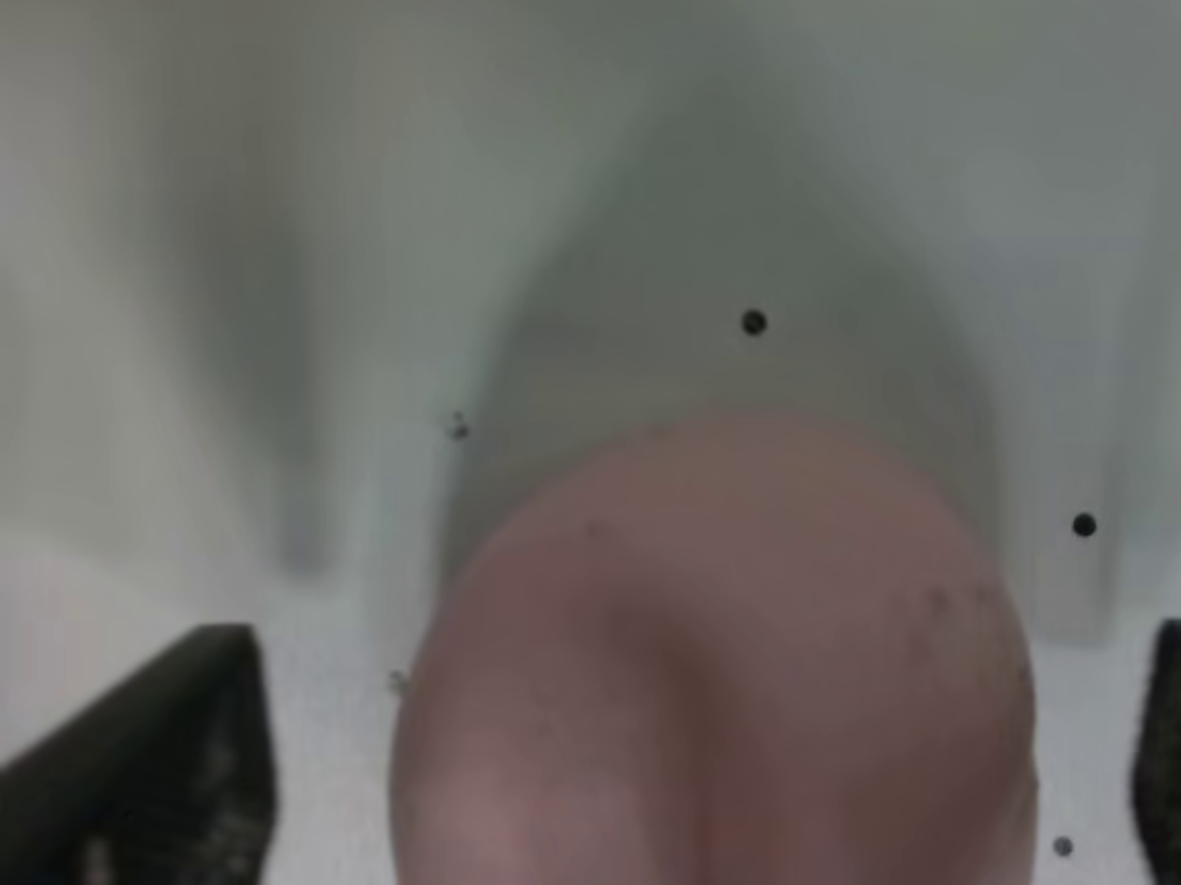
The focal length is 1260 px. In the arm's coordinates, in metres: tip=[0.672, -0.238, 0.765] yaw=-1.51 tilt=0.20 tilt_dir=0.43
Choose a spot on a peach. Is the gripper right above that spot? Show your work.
Peach: at (714, 658)
Going straight down, the gripper lands at: (692, 704)
Error right in the image ≈ 0.003 m
Error up in the image ≈ 0.009 m
Image right, in the arm's axes = (cos(yaw), sin(yaw)) = (cos(-1.51), sin(-1.51)) = (0.061, -0.998)
Image up, in the arm's axes = (-sin(yaw), cos(yaw)) = (0.998, 0.061)
Move = error right · image right + error up · image up = 0.003 · (0.061, -0.998) + 0.009 · (0.998, 0.061) = (0.009, -0.002) m
Goal = tip + move = (0.672, -0.238) + (0.009, -0.002) = (0.681, -0.240) m
Length of the move = √(0.009² + (-0.002)²) = 0.009 m
Lined up (within 0.02 m)? 0.009 < 0.02, so yes
